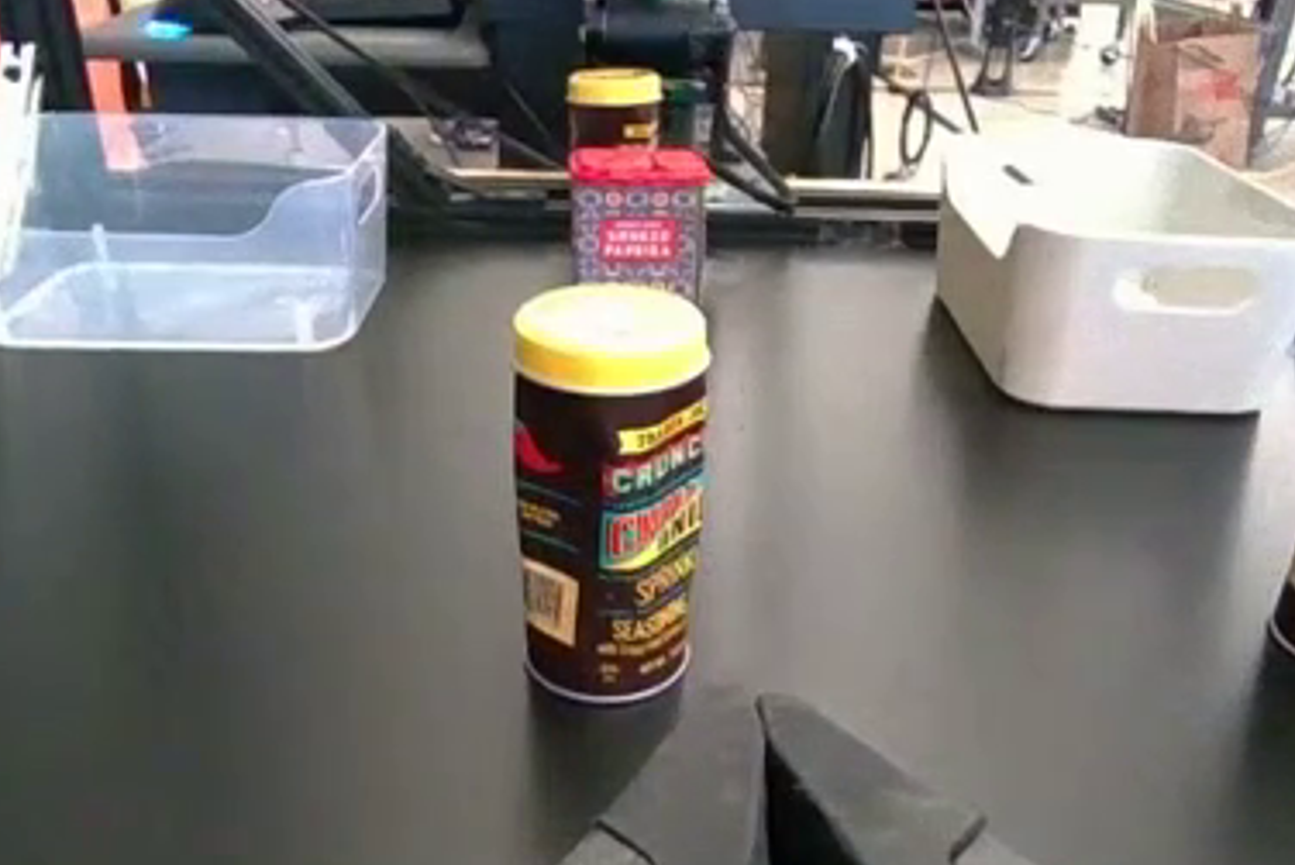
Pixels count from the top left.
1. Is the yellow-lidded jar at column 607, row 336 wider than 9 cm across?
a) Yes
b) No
b
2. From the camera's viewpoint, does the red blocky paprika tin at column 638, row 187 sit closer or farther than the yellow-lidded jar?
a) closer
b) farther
b
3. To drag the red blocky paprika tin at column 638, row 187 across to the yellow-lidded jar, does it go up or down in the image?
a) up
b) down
b
